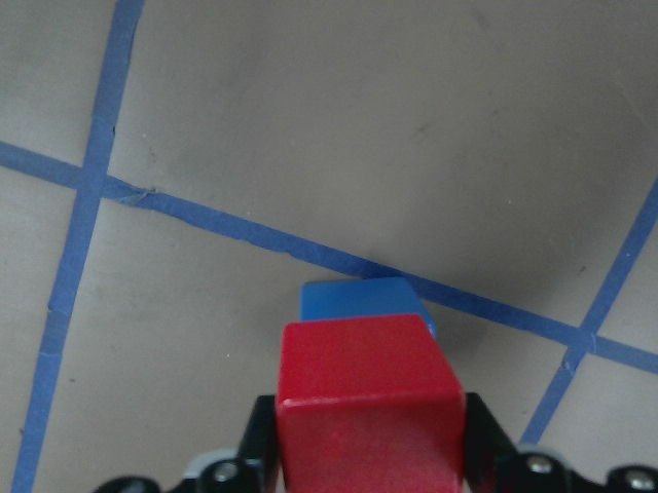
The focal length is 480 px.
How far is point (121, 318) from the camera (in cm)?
21.7
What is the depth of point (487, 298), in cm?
22.5
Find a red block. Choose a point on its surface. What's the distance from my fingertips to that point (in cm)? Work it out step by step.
Where the fingertips would meet: pixel (366, 418), depth: about 16.0 cm
Red block: pixel (371, 401), depth: about 12.9 cm
Ahead = object depth - fingertip depth = 12.9 - 16.0 = -3.1 cm
Right of the fingertips: about -0.1 cm
Down from the fingertips: about -1.6 cm
Distance = sqrt(ahead^2 + right^2 + down^2) = sqrt((-3.1)^2 + (-0.1)^2 + (-1.6)^2) = 3.5 cm
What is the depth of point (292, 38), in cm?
18.9
